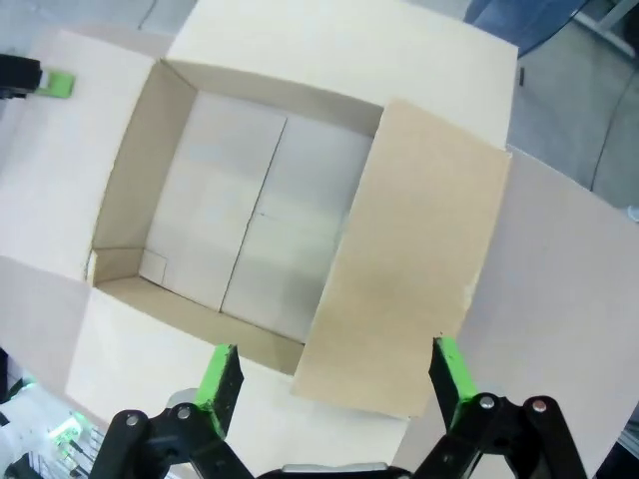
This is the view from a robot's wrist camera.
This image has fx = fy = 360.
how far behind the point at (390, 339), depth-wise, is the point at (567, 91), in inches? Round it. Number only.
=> 35
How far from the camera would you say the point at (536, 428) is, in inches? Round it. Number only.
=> 3
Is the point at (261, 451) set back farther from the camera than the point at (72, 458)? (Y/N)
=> N.
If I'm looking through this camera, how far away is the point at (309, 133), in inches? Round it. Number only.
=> 16
